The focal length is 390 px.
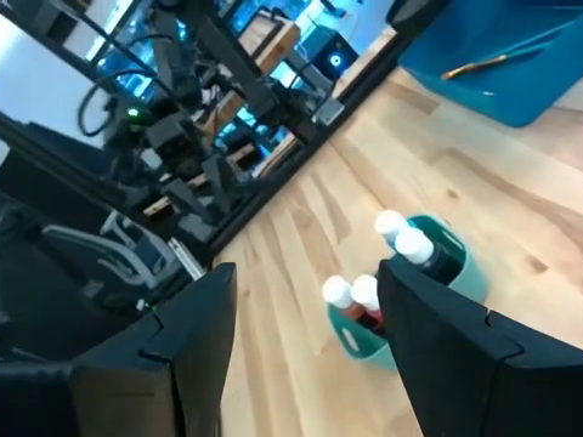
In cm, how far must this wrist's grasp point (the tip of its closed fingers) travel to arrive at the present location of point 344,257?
46.9

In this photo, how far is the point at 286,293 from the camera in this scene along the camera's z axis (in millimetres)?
631

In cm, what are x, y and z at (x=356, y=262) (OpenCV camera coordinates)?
(8.8, 6.1, 54.5)

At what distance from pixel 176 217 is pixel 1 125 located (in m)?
0.416

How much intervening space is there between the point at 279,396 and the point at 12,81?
10.427 feet

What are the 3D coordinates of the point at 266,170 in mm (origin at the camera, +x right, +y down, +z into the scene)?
(-60, -114, 942)

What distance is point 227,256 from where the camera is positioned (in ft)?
2.844

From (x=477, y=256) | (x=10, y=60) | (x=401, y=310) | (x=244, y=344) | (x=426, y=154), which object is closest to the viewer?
(x=401, y=310)

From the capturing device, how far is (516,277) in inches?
14.68

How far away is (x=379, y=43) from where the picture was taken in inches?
34.62

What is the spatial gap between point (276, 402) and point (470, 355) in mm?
494

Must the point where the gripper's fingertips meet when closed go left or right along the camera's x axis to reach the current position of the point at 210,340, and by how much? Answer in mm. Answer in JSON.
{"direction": "left", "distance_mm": 23}

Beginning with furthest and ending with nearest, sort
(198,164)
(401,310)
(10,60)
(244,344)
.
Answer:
1. (10,60)
2. (244,344)
3. (198,164)
4. (401,310)

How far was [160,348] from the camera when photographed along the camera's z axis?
0.060 m

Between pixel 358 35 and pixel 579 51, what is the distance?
325.3cm

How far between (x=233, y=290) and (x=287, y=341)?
0.491m

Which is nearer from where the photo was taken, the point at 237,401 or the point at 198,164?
the point at 198,164

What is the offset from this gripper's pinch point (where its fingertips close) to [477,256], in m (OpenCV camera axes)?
(0.186, 0.022, 0.305)

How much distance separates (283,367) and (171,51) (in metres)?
0.517

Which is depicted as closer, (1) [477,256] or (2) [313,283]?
(1) [477,256]

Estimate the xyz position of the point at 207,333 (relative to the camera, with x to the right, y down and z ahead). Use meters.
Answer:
(-0.016, 0.021, 0.073)

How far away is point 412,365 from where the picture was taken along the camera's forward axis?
0.290ft

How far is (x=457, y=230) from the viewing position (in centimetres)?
45.3

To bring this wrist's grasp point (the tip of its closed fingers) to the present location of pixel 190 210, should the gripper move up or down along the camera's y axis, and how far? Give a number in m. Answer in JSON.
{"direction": "up", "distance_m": 0.028}

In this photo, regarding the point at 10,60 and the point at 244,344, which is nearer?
the point at 244,344

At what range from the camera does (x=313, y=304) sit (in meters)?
0.565

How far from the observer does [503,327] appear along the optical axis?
71mm
